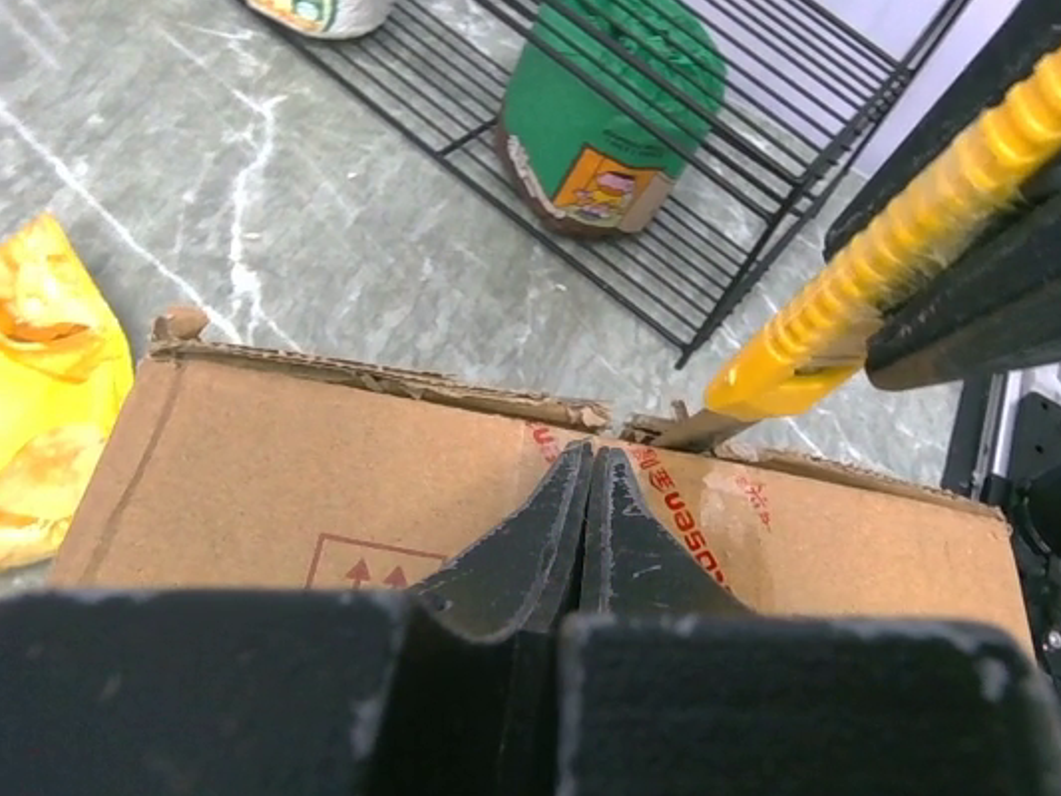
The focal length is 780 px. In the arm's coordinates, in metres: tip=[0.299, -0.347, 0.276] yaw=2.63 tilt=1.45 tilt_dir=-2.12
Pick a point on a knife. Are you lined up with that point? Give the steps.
Knife: pixel (948, 207)
Spot straight below the gripper: (460, 698)
Gap right in the image ≈ 0.024 m
Gap up in the image ≈ 0.002 m
Image right, in the arm's axes = (cos(yaw), sin(yaw)) = (cos(2.63), sin(2.63)) = (-0.872, 0.490)
Image up, in the arm's axes = (-sin(yaw), cos(yaw)) = (-0.490, -0.872)
Move = gap right × image right + gap up × image up = 0.024 × (-0.872, 0.490) + 0.002 × (-0.490, -0.872) = (-0.022, 0.010) m
Goal = tip + move = (0.299, -0.347) + (-0.022, 0.010) = (0.277, -0.337) m
Length of the move = √((-0.022)² + 0.010²) = 0.024 m
Lined up (within 0.02 m)? 0.024 ≥ 0.02, so no
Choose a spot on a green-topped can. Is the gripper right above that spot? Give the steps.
Green-topped can: pixel (610, 98)
Spot straight below the gripper: (460, 698)
Gap right in the image ≈ 0.029 m
Gap up in the image ≈ 0.266 m
Image right, in the arm's axes = (cos(yaw), sin(yaw)) = (cos(2.63), sin(2.63)) = (-0.872, 0.490)
Image up, in the arm's axes = (-sin(yaw), cos(yaw)) = (-0.490, -0.872)
Move = gap right × image right + gap up × image up = 0.029 × (-0.872, 0.490) + 0.266 × (-0.490, -0.872) = (-0.156, -0.218) m
Goal = tip + move = (0.299, -0.347) + (-0.156, -0.218) = (0.143, -0.565) m
Length of the move = √((-0.156)² + (-0.218)²) = 0.268 m
Lined up (within 0.02 m)? 0.268 ≥ 0.02, so no
